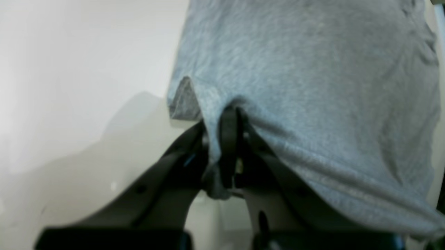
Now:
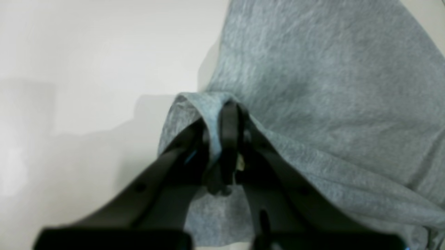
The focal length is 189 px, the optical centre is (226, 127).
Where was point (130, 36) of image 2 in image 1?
out of view
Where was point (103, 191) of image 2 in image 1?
[135, 20]
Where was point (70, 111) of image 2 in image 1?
out of view
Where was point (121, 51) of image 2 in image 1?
out of view
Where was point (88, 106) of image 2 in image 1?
out of view
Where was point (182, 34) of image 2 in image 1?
out of view
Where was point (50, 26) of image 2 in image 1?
out of view
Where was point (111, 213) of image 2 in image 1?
on the gripper
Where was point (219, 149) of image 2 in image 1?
moved
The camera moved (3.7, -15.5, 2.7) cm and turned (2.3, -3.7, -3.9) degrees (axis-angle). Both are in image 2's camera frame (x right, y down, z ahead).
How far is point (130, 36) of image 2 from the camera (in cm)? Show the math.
Match in image 1: out of view, so can't triangulate
Estimated depth: about 16.2 cm
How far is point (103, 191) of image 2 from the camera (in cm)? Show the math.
Match in image 1: (135, 20)
Lens distortion: small
With the camera's turn undone = (135, 20) rotated by (-2.3, 3.7, 3.9) degrees = (158, 27)
Parallax in y = 27 - 191 = -164 px
Pixels from centre = 27 - 127 = -100 px
Depth = (focal length * move down - pixels from centre * move ahead) / parallax = (189 * (-15.5) - (-100) * 2.7) / (-164) = (-2929.5 - (-270)) / (-164) = -2659.5 / (-164) = 16.2 cm
